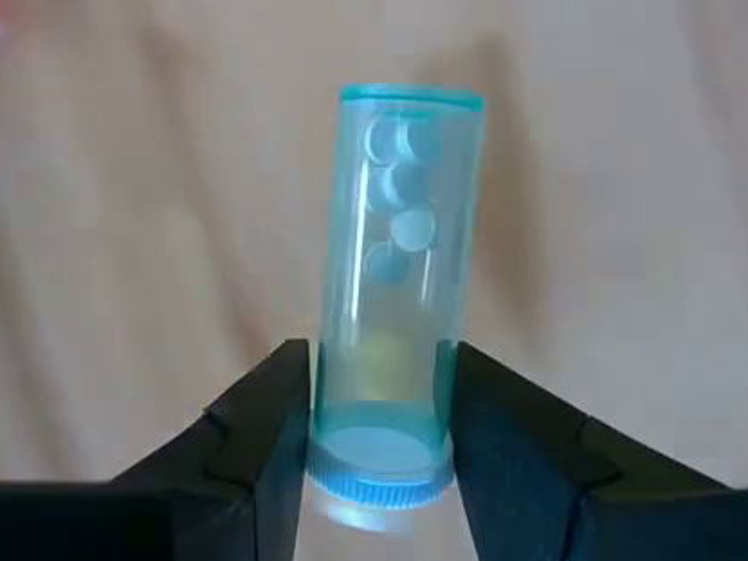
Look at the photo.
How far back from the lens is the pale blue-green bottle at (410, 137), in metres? 0.091 metres
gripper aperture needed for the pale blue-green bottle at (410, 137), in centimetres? 2.3 centimetres
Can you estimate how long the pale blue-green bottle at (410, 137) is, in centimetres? 6.5 centimetres
